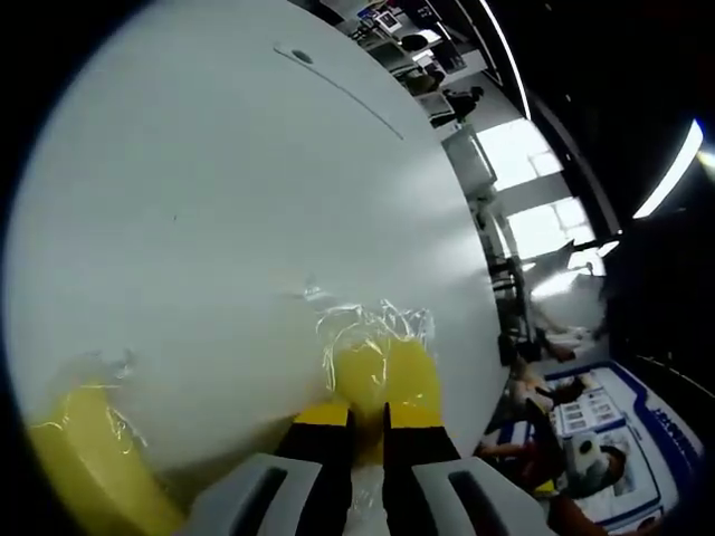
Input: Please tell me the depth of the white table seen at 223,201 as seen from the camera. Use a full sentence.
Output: The white table seen at 223,201 sits 10.6 cm from the camera.
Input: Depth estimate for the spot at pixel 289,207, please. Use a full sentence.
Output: From the lens, the spot at pixel 289,207 is about 14.3 cm away.
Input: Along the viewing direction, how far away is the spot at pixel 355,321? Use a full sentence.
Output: The spot at pixel 355,321 has a depth from the camera of 16.7 cm.
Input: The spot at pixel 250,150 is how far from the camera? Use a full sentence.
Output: From where the picture was taken, the spot at pixel 250,150 is about 12.3 cm away.
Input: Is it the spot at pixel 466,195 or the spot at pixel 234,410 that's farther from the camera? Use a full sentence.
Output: Comparing the spot at pixel 466,195 with the spot at pixel 234,410, the object at greater depth is the spot at pixel 466,195.
